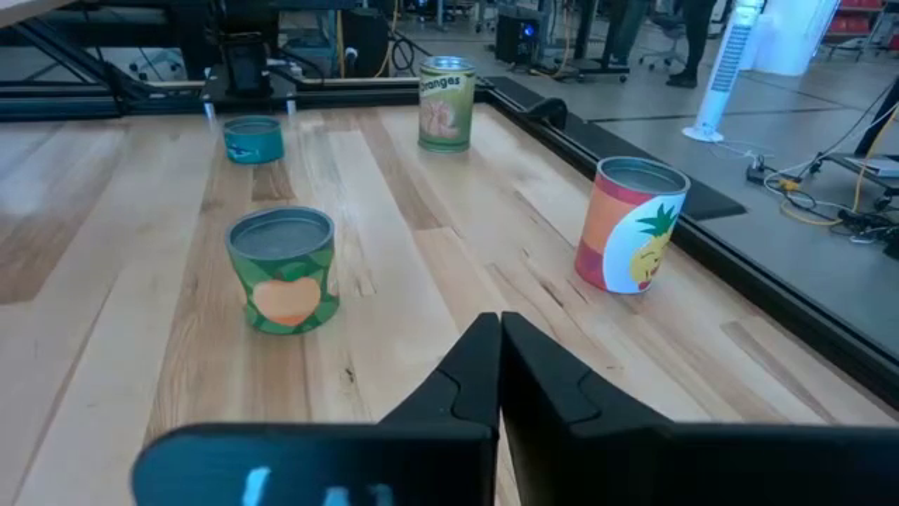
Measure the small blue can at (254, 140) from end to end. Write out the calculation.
Actual span ≈ 5.9 cm
Edge pixels: (225, 140), (281, 140)
Span in pixels = 281 − 225 = 56 px
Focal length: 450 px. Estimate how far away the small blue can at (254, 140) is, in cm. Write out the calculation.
Depth = focal length × actual span / span in pixels = 450 × 5.9 / 56 = 47.4 cm
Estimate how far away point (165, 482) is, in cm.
3.4
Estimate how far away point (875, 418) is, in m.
0.261
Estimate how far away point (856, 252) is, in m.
2.279
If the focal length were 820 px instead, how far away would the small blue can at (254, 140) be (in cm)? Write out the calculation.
Depth = focal length × actual span / span in pixels = 820 × 5.9 / 56 = 86.4 cm
